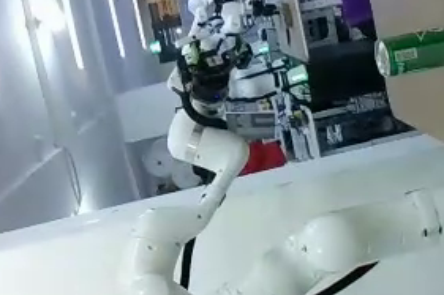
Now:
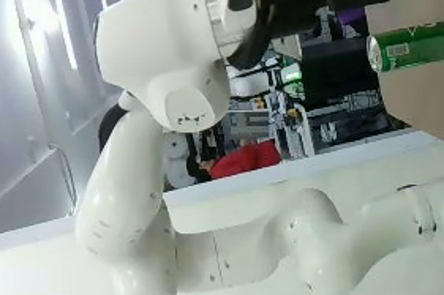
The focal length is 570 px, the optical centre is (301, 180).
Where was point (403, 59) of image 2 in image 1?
[411, 63]
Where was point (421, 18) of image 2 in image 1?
[429, 22]
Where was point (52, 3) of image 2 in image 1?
[59, 2]
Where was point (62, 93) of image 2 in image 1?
[68, 92]
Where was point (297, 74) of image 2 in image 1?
[304, 76]
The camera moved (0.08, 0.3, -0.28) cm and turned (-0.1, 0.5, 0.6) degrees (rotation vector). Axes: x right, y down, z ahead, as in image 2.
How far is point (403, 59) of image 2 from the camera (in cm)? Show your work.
Match in image 1: (411, 63)
Lens distortion: small
With the camera's turn undone = (411, 63) rotated by (0.1, -0.5, -0.6) degrees = (405, 61)
Disparity in x = 405 − 403 = 2 px, too small to triangulate
Depth by eye ≈ 71.7 cm
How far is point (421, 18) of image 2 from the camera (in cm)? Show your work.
Match in image 1: (429, 22)
Lens distortion: too large to triangulate
Depth by eye ≈ 87.1 cm
